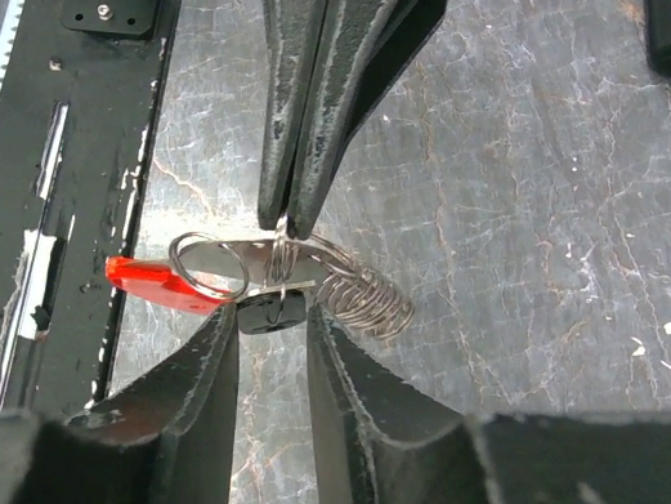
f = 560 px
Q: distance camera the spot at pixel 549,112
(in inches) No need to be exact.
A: 16 in
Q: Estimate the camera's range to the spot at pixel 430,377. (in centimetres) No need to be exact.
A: 36 cm
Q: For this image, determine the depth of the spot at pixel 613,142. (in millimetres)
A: 401 mm
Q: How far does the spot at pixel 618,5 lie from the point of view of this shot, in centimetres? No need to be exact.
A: 43 cm
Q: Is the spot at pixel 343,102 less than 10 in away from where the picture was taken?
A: yes
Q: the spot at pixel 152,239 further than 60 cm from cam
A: no
